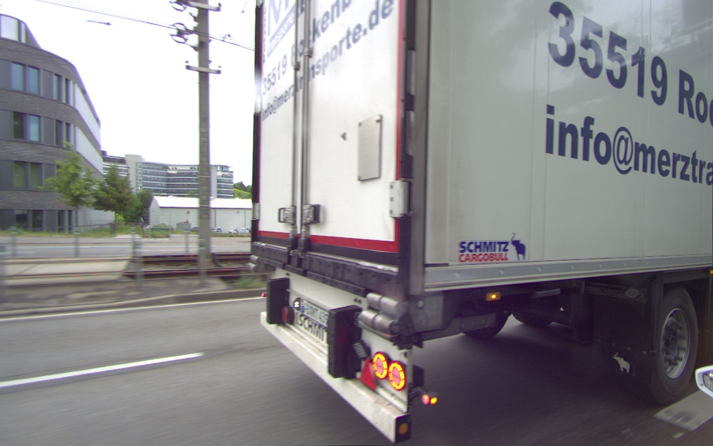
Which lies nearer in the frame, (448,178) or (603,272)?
(448,178)

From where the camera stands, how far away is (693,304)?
3.52 m

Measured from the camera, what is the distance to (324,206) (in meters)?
1.25

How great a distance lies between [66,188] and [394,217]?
28476mm

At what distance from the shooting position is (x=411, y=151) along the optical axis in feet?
5.00

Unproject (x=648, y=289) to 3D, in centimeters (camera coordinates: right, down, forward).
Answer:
(250, 53, 316)

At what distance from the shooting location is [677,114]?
2.91 m

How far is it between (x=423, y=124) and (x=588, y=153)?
1380mm

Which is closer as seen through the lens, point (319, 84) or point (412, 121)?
point (319, 84)

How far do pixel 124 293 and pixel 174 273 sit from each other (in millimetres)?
2220

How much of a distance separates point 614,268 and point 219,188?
8.51 feet

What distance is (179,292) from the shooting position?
7.11m

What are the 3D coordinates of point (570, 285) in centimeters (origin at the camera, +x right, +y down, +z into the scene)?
(123, 33, 212)

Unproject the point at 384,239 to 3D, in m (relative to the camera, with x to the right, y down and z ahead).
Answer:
(0.10, 0.05, 1.42)

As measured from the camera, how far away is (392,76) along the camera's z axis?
1.45 m

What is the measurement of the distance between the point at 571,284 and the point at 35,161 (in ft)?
127

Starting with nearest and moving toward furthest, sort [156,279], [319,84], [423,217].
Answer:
[319,84], [423,217], [156,279]

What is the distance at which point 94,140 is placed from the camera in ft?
156

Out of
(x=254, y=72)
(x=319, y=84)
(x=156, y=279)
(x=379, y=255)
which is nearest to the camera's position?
(x=254, y=72)

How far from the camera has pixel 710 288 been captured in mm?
3838

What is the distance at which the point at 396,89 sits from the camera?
5.01 feet

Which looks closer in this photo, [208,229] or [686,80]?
[208,229]

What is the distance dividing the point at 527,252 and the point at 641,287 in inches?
68.8
